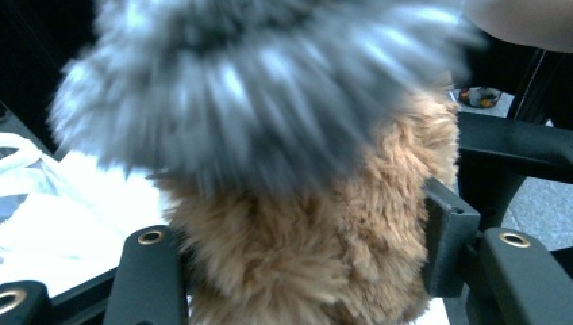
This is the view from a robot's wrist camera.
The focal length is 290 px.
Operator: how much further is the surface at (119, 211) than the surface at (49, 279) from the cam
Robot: 6.6 cm
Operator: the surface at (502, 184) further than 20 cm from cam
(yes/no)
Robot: yes
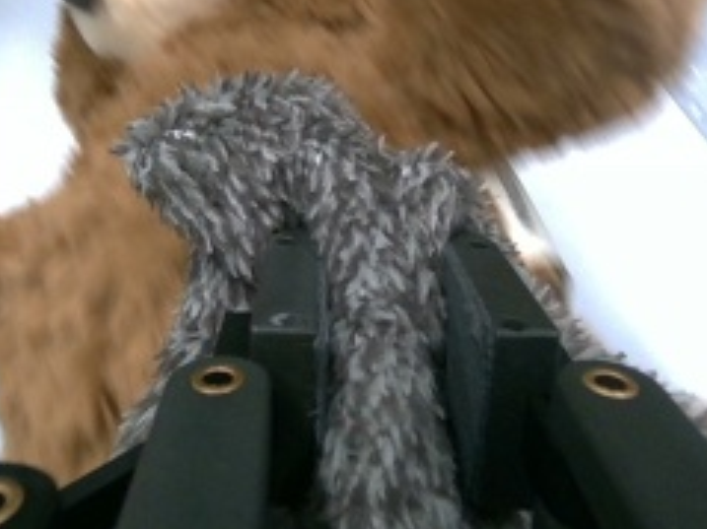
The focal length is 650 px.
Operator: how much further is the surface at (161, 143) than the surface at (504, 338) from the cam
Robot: 3.4 cm
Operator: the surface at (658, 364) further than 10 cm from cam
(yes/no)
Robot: yes
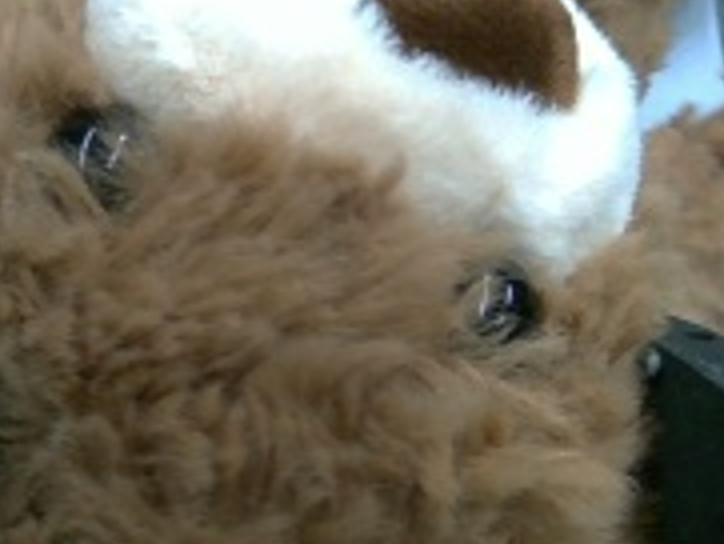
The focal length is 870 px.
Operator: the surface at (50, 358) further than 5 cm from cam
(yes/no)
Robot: yes
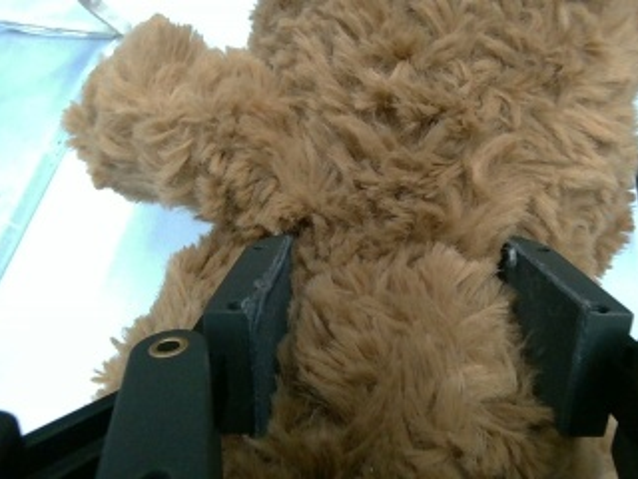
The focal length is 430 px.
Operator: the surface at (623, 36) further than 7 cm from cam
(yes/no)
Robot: yes
